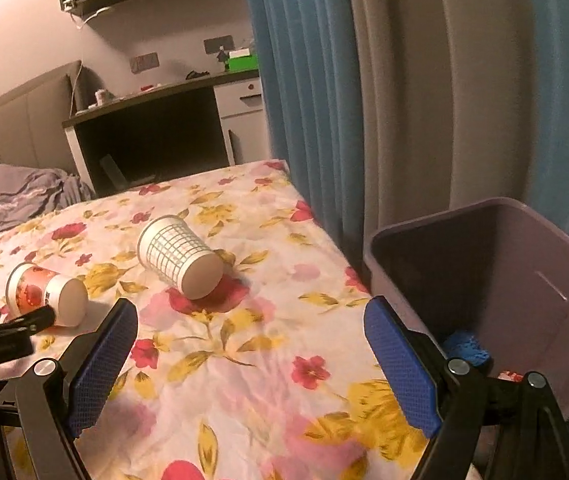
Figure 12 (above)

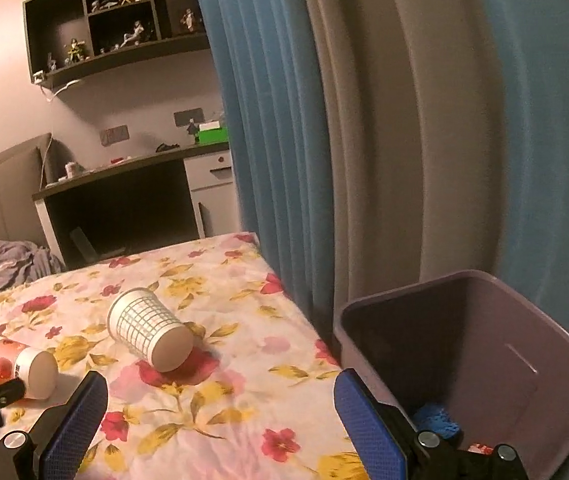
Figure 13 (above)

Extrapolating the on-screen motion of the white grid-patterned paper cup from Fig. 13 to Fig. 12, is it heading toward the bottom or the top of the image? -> the top
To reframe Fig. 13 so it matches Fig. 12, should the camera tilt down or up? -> down
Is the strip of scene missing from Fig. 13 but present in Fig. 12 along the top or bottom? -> bottom
